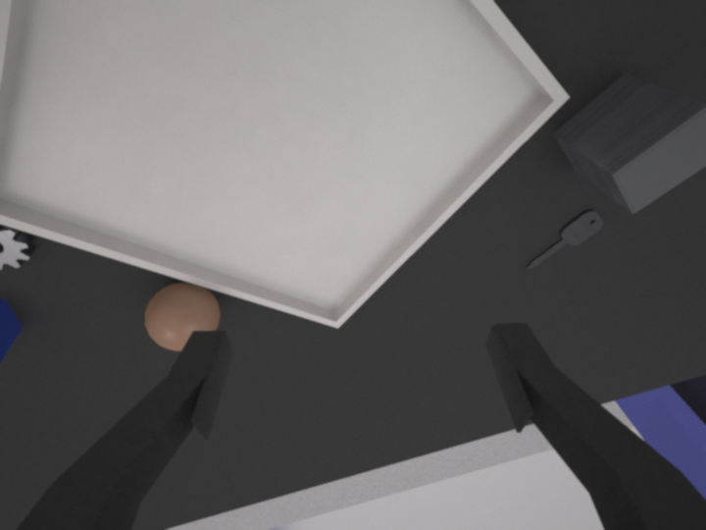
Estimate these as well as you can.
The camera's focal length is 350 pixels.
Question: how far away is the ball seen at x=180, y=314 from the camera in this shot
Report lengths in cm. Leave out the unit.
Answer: 20.2

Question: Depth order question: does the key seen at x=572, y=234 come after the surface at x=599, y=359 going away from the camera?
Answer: no

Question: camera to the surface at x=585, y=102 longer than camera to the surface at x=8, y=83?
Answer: yes

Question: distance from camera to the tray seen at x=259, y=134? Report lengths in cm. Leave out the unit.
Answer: 17.2

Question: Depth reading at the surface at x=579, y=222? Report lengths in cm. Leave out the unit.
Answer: 25.4

